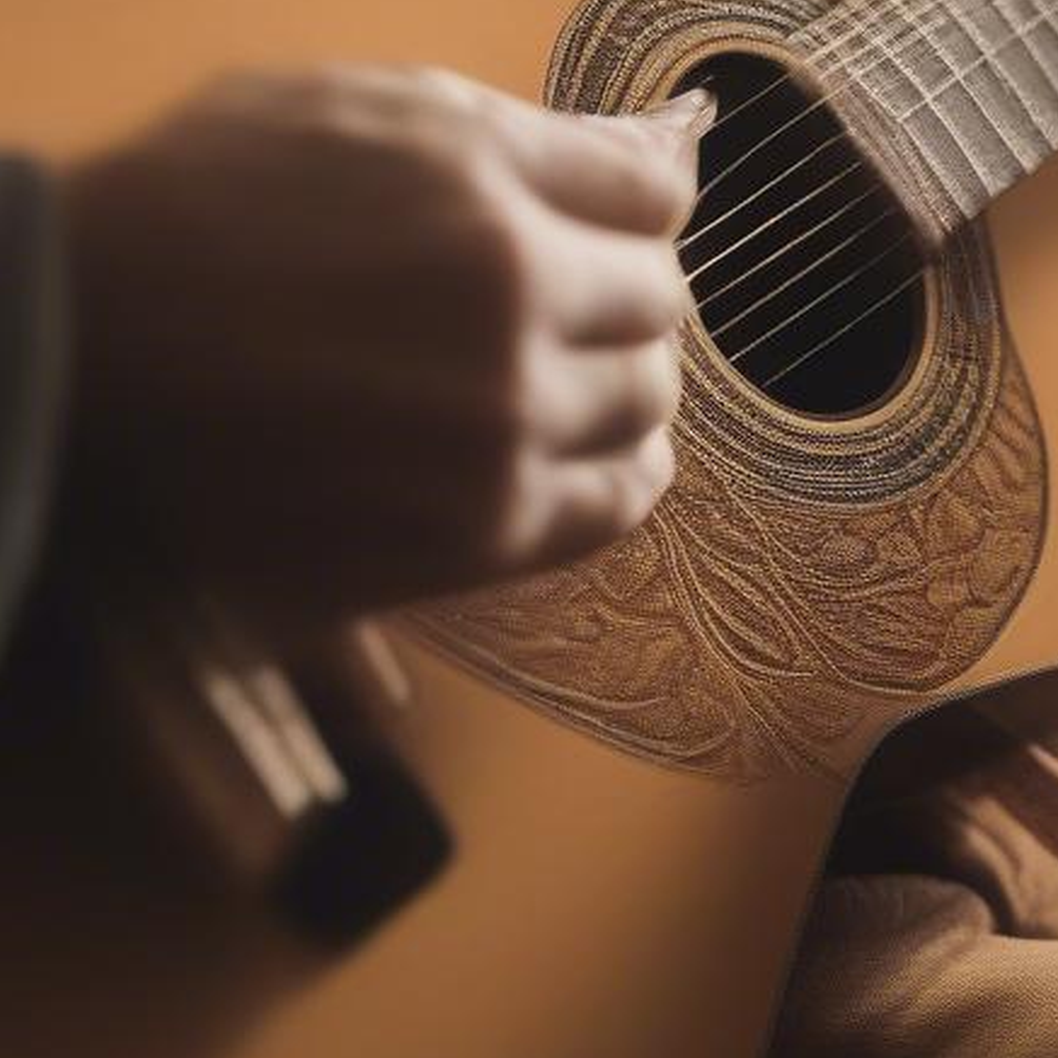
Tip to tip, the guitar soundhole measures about 9.8 centimeters.
